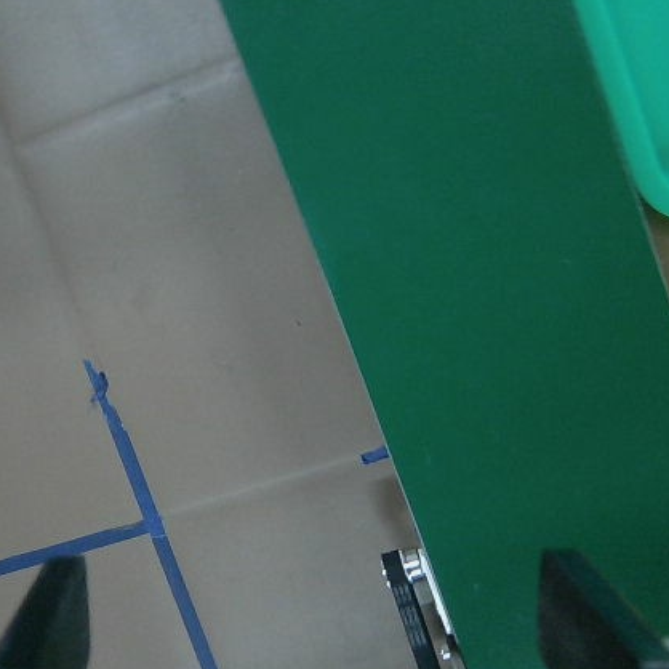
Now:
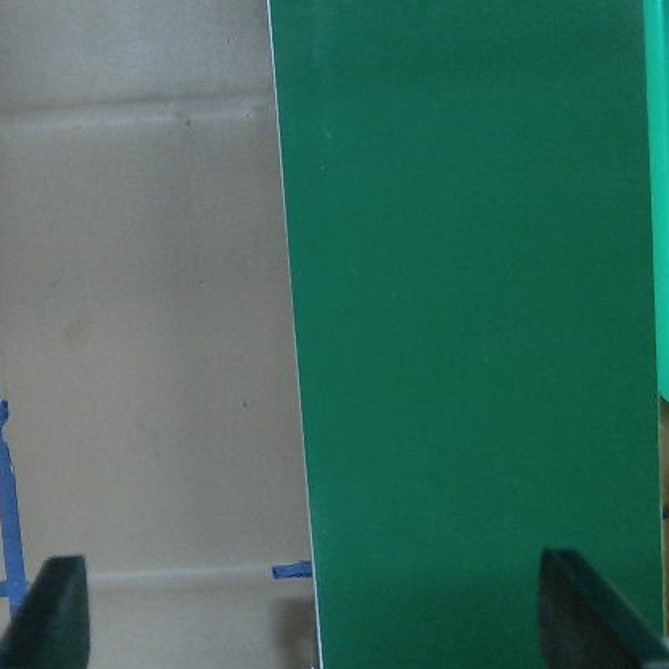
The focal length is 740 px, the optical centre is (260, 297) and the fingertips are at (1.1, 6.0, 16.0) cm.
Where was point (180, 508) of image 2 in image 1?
[268, 424]
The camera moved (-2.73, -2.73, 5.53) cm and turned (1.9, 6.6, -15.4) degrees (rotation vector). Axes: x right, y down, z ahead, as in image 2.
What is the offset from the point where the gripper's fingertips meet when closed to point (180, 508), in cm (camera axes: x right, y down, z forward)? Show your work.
In image 1: (268, 424)
Lens distortion: small
Corrected for the turn = (268, 424) rotated by (-1.9, -6.6, 15.4) degrees = (145, 436)
Shift in y = 436 - 508 = -72 px
Pixels from centre = 436 - 297 = 139 px
Depth = (focal length * move down - pixels from centre * move ahead) / shift = (740 * (-2.73) - 139 * 5.53) / (-72) = (-2020.2 - 768.67) / (-72) = -2788.87 / (-72) = 38.7 cm
Right of the camera = (x - centre x) * depth / focal length = (180 - 260) * 38.7 / 740 = -4.2 cm
Down from the camera = (y - centre y) * depth / focal length = (508 - 297) * 38.7 / 740 = 11.0 cm
Offset = (right, down, depth) - fingertips = (-4.2, 11.0, 38.7) - (1.1, 6.0, 16.0) = (-5.3, 5.0, 22.7) cm
If I closed now, would that point be between the fingertips? no
